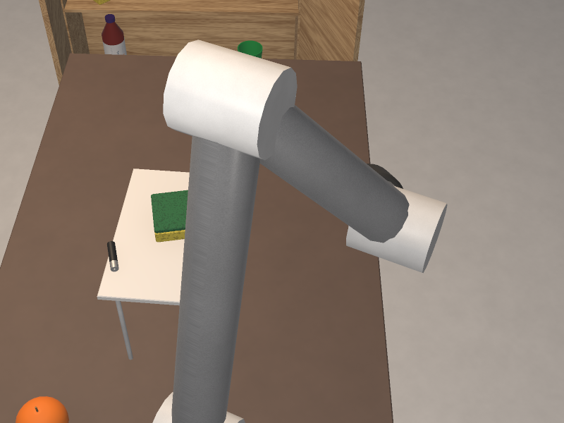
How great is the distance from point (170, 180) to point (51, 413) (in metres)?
0.350

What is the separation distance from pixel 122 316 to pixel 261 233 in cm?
32.1

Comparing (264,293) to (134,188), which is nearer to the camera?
(134,188)

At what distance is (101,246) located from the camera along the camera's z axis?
4.112 ft

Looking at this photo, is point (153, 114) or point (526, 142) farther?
point (526, 142)

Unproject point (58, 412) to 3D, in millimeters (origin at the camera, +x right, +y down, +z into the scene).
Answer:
(-288, 259, 999)

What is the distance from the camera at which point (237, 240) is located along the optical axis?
680 mm

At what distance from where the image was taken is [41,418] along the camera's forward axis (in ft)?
3.233

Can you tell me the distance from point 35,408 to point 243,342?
304 millimetres

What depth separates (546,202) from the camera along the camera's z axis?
2.187m

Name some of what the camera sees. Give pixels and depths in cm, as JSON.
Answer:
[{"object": "battery", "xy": [113, 256], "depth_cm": 99.8}]

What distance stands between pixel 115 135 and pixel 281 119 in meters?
0.858

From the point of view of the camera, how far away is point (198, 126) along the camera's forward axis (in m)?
0.611

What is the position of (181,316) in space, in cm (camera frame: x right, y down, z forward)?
(-9.6, 10.0, 74.3)

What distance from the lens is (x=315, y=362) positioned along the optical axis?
1.118 m

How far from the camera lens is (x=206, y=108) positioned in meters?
0.597

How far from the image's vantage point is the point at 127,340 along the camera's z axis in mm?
1079

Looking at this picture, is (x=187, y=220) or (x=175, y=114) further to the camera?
(x=187, y=220)
